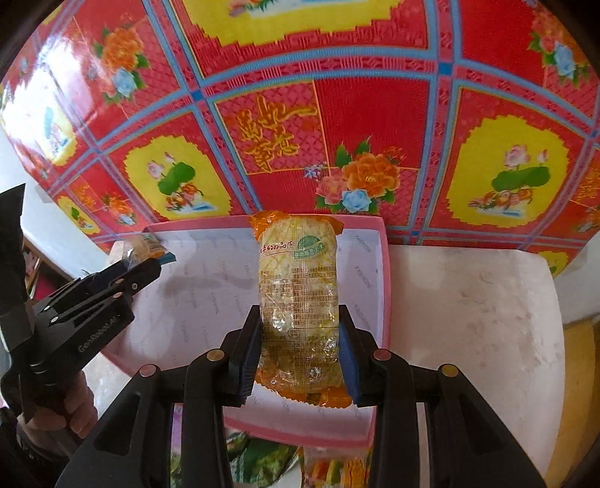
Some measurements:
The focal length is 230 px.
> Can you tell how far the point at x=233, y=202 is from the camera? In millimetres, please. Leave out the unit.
203
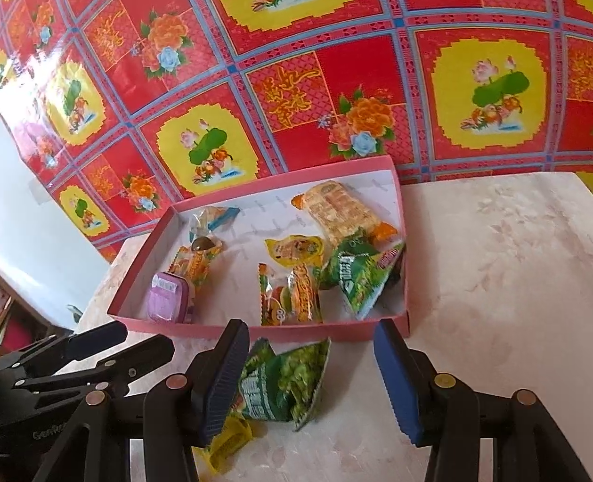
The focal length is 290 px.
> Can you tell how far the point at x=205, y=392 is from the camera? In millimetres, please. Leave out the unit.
72
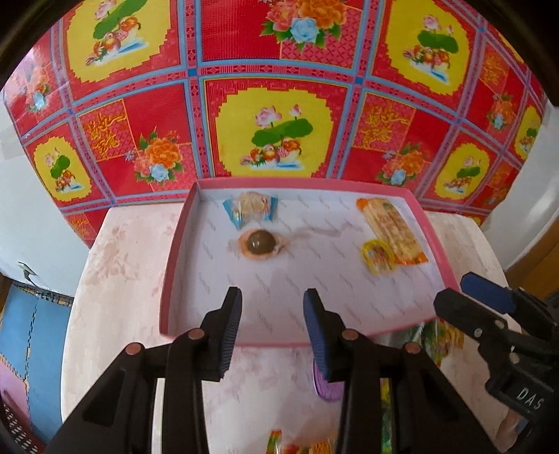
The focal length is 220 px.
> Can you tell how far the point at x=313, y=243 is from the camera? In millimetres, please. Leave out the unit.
221
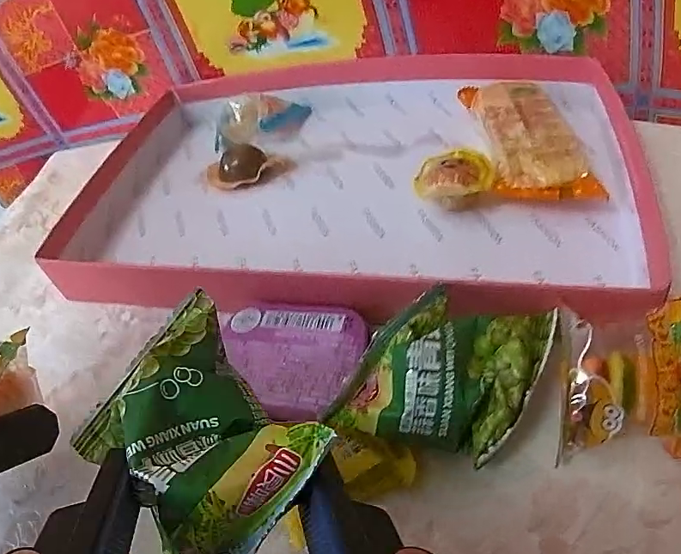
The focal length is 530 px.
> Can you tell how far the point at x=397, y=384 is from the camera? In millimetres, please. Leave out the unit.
147
